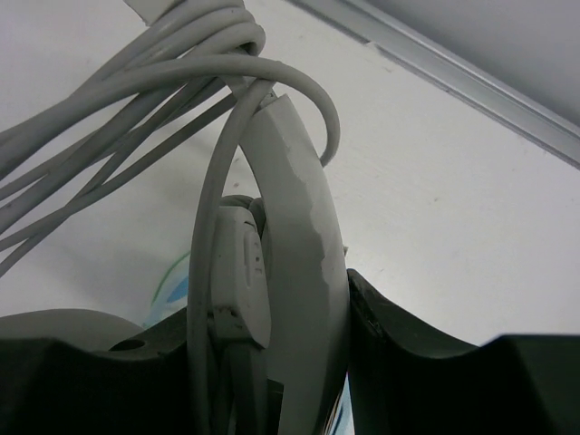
For the spot at (337, 386) and the spot at (303, 25), whose distance to the camera is larger?
Options: the spot at (337, 386) | the spot at (303, 25)
the spot at (303, 25)

How far away from the viewer does the spot at (140, 185) sit?
Options: 154 mm | 366 mm | 237 mm
366 mm

Along the viewing direction, how far away is the spot at (377, 250)?
Options: 2411 mm | 715 mm | 1313 mm | 390 mm
390 mm

